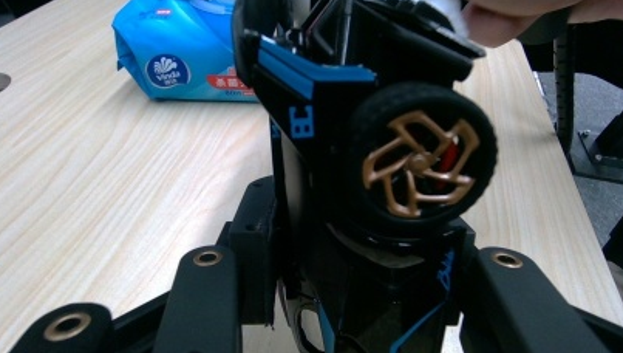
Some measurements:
Question: Where along the depth axis is the pack @ (187, 47), counting from the camera?
Answer: approximately 25.5 centimeters

Question: depth of the gold-spoked wheel @ (419, 160)
Answer: approximately 6.0 centimeters

Question: Where along the depth axis is point (416, 211), counting from the camera?
Answer: approximately 6.4 centimeters

Question: What's the range from the camera to point (350, 206)?
Answer: approximately 6.4 centimeters

Question: Find the distance between point (396, 281) and the camera.
Answer: approximately 6.8 centimeters

Question: depth of point (413, 202)
Answer: approximately 6.3 centimeters

